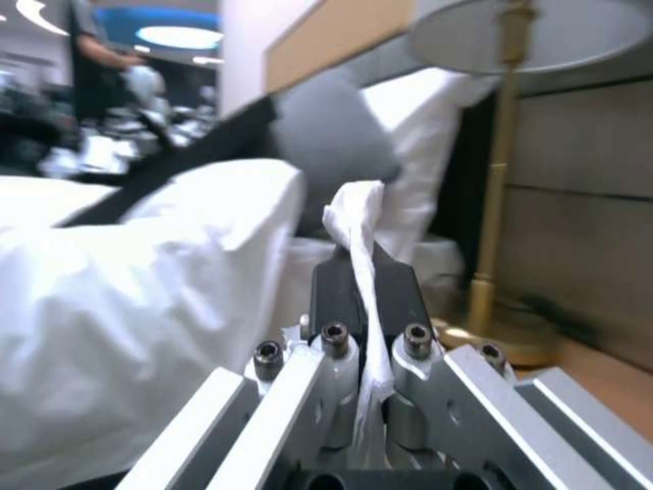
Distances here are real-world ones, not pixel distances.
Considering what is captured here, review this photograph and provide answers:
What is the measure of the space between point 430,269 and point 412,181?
0.416ft

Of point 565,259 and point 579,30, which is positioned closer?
point 579,30

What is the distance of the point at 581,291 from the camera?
508 mm

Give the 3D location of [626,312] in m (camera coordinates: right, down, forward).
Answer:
(0.419, 0.071, 0.461)

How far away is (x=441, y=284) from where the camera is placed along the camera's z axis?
61.9 cm

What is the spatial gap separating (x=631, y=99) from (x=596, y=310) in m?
0.23

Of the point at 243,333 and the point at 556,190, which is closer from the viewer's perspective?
the point at 243,333

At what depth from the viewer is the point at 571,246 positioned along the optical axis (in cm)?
52.1

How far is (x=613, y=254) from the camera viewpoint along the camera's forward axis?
1.553 ft

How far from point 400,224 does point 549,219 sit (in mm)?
245

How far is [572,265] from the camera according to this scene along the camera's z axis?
0.52 m

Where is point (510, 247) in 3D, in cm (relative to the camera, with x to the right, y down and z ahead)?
(33.7, 0.4, 60.8)

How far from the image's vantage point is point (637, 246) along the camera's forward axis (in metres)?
0.45

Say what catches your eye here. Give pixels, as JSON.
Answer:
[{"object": "white tissue", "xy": [357, 224]}]

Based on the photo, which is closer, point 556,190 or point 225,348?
point 225,348

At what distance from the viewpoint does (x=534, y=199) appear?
0.57 m

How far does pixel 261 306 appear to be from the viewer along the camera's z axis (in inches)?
16.11

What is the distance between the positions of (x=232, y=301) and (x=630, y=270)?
53.8 cm
